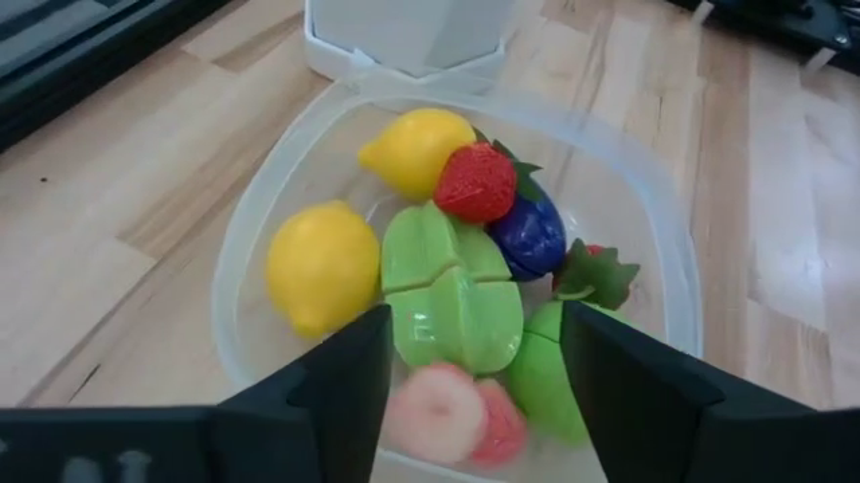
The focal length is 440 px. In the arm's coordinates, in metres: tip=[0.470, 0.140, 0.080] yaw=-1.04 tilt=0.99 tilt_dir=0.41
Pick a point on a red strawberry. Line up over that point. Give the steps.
Red strawberry: pixel (476, 188)
Spot straight below the gripper: (448, 368)
Gap right in the picture ≈ 0.008 m
Gap up in the picture ≈ 0.063 m
Picture right, in the arm's axes = (cos(yaw), sin(yaw)) = (cos(-1.04), sin(-1.04)) = (0.506, -0.862)
Picture up, in the arm's axes = (-sin(yaw), cos(yaw)) = (0.862, 0.506)
Move = gap right * picture right + gap up * picture up = 0.008 * (0.506, -0.862) + 0.063 * (0.862, 0.506) = (0.058, 0.025) m
Target = tip + move = (0.470, 0.140) + (0.058, 0.025) = (0.528, 0.165) m
Distance to move = sqrt(0.058^2 + 0.025^2) = 0.063 m
Lined up before moving (within 0.02 m)? 0.063 >= 0.02, so no
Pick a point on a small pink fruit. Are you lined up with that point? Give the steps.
Small pink fruit: pixel (437, 417)
Spot straight below the gripper: (448, 368)
Gap right in the picture ≈ -0.003 m
Gap up in the picture ≈ -0.015 m
Picture right, in the arm's axes = (cos(yaw), sin(yaw)) = (cos(-1.04), sin(-1.04)) = (0.506, -0.862)
Picture up, in the arm's axes = (-sin(yaw), cos(yaw)) = (0.862, 0.506)
Move = gap right * picture right + gap up * picture up = -0.003 * (0.506, -0.862) + (-0.015) * (0.862, 0.506) = (-0.014, -0.005) m
Target = tip + move = (0.470, 0.140) + (-0.014, -0.005) = (0.456, 0.135) m
Distance to move = sqrt((-0.014)^2 + (-0.005)^2) = 0.015 m
Lined up (within 0.02 m)? 0.015 < 0.02, so yes
